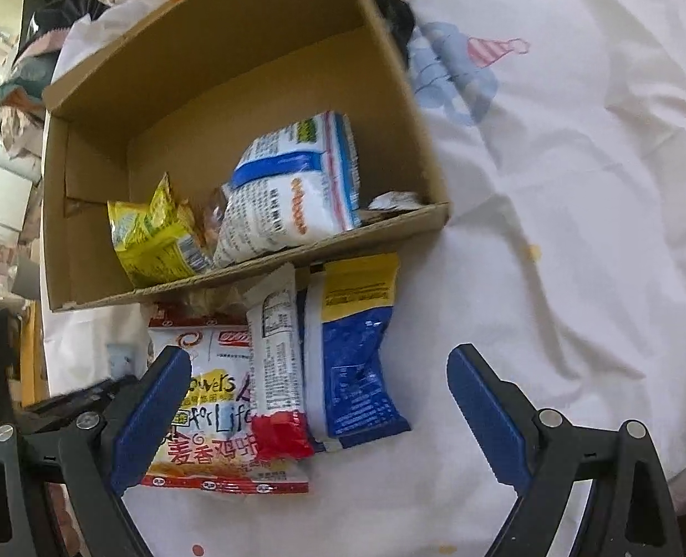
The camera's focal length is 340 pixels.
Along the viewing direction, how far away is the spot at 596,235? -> Maybe 15.7 cm.
